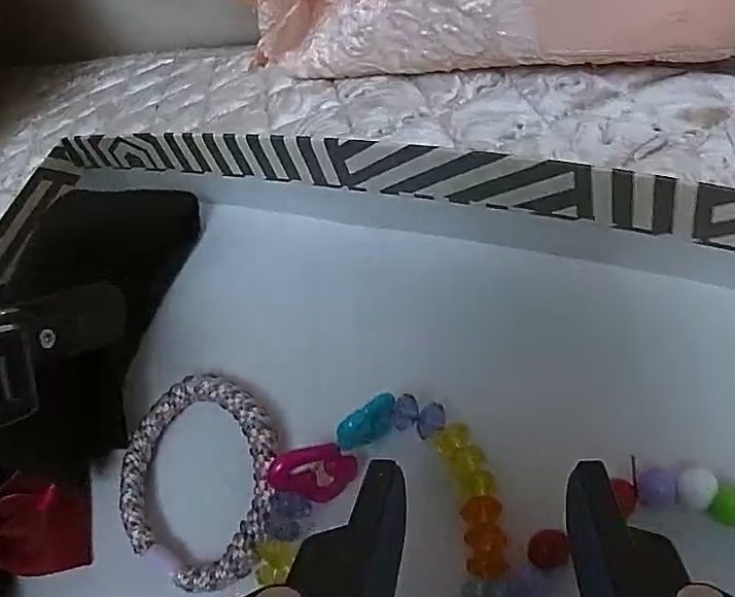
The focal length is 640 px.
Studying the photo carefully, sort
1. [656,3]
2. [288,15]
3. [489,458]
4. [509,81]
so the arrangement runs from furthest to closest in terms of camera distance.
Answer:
1. [288,15]
2. [509,81]
3. [656,3]
4. [489,458]

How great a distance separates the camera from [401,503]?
0.11 m

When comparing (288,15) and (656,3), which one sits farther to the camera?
(288,15)

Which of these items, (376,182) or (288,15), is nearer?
(376,182)

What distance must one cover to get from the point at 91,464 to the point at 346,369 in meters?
0.09

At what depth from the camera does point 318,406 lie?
17.0cm

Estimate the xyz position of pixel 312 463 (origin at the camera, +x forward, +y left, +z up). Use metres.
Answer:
(0.152, 0.014, -0.040)

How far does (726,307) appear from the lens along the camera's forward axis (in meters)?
0.14

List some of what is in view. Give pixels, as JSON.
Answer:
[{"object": "braided silver hair tie", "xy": [203, 487]}, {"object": "round multicoloured bead bracelet", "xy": [728, 502]}]

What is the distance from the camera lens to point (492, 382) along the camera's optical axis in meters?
0.16

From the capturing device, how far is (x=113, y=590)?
0.16 metres

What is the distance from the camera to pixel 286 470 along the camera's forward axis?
15.2 centimetres

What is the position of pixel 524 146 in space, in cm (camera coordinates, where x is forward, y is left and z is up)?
(21.3, -5.4, 5.3)

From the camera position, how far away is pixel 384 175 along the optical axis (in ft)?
0.58

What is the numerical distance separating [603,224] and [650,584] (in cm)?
10.0

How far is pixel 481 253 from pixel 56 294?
0.12 metres

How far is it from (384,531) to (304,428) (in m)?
0.07

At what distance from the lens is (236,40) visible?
0.37 meters
